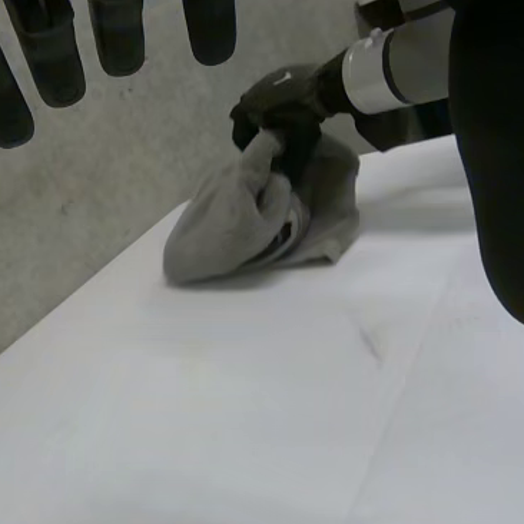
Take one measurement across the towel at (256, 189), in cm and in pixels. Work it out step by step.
Physical size ≈ 12.3 cm
Edge pixels: (250, 144), (268, 265)
Apparent size = √((268 - 250)² + (265 - 144)²) = 122 px
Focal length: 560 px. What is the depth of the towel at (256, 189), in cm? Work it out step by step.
Depth = focal length × physical size / apparent size = 560 × 12.3 / 122 = 56.5 cm
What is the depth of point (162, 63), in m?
0.997
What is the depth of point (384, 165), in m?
0.704
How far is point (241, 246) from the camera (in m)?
0.555
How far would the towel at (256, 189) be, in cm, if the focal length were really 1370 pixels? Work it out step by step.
Depth = focal length × physical size / apparent size = 1370 × 12.3 / 122 = 138.1 cm
